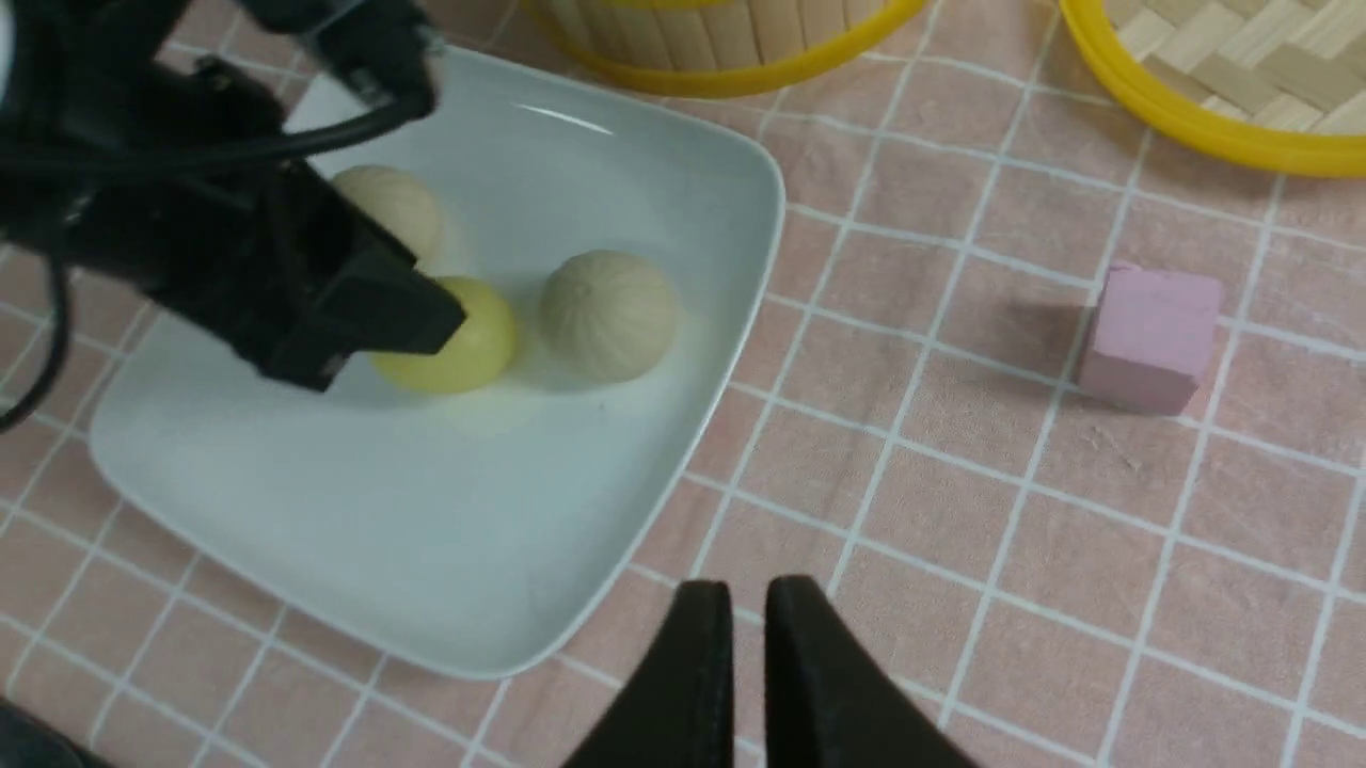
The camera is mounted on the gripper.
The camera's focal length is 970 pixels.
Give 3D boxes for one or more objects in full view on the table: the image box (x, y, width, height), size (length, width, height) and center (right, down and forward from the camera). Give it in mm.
1. pink cube: [1078, 262, 145, 153], [39, 35, 35], [154, -13, 322] mm

